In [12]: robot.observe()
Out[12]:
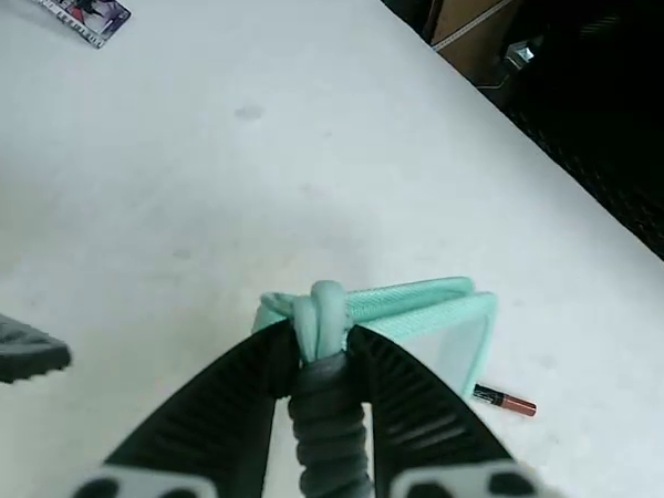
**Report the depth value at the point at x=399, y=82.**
Close to 47.3 cm.

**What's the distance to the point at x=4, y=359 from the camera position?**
Around 12.0 cm.

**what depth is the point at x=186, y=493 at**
About 7.3 cm from the camera.

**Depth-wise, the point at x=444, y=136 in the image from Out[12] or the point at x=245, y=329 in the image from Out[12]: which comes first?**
The point at x=245, y=329 in the image from Out[12] is in front.

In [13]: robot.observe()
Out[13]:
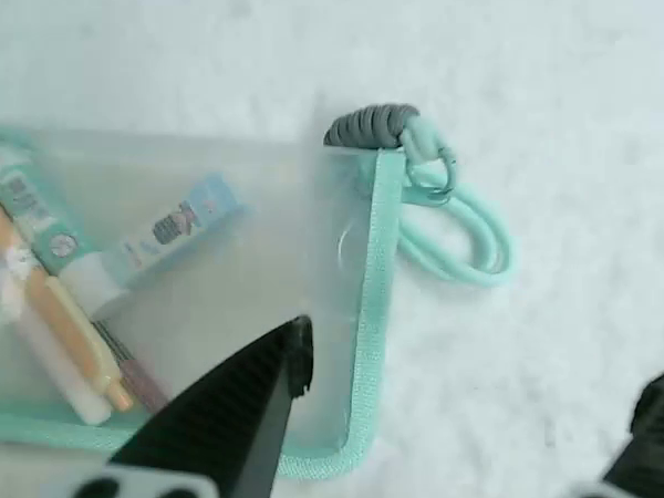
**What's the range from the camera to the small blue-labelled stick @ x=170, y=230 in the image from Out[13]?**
I'd estimate 21.7 cm.

